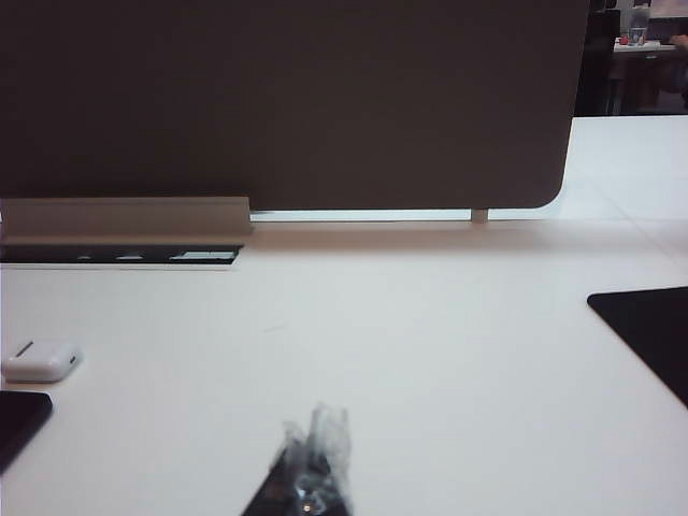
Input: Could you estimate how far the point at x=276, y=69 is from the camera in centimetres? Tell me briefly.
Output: Close to 62.4 centimeters.
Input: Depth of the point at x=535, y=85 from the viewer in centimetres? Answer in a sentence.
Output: The camera is 60.9 centimeters from the point at x=535, y=85.
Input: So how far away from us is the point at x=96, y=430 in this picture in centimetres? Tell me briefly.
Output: 36.8 centimeters from the camera.
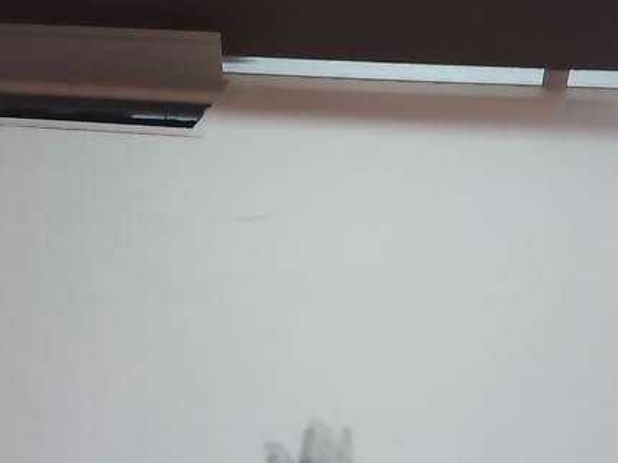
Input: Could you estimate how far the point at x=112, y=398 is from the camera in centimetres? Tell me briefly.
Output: Close to 31.8 centimeters.
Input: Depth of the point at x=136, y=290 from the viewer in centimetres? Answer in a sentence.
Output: The camera is 38.8 centimeters from the point at x=136, y=290.
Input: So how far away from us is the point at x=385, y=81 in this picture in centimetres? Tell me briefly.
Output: 66.9 centimeters from the camera.
